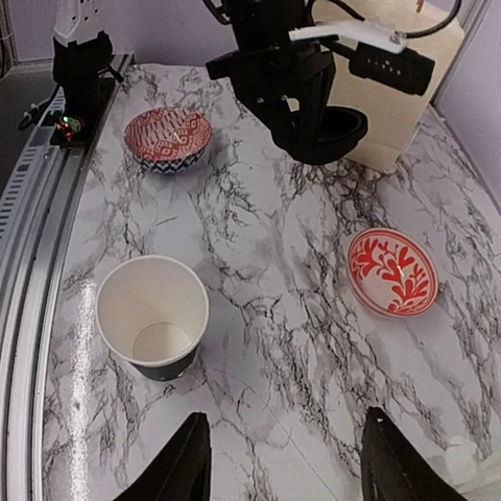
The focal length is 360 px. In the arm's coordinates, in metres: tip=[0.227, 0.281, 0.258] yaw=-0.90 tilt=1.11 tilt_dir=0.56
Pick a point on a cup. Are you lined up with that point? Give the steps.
Cup: at (152, 307)
Where the gripper would land if lowered vertically: (223, 462)
Offset right in the picture ≈ -0.078 m
Offset up in the picture ≈ 0.135 m
Picture right, in the arm's axes = (cos(yaw), sin(yaw)) = (cos(-0.90), sin(-0.90)) = (0.622, -0.783)
Picture up, in the arm's axes = (-sin(yaw), cos(yaw)) = (0.783, 0.622)
Move = offset right × picture right + offset up × picture up = -0.078 × (0.622, -0.783) + 0.135 × (0.783, 0.622) = (0.057, 0.145) m
New position = tip + move = (0.227, 0.281) + (0.057, 0.145) = (0.284, 0.426) m
Length of the move = √(0.057² + 0.145²) = 0.156 m
Lined up (within 0.02 m)? 0.156 ≥ 0.02, so no
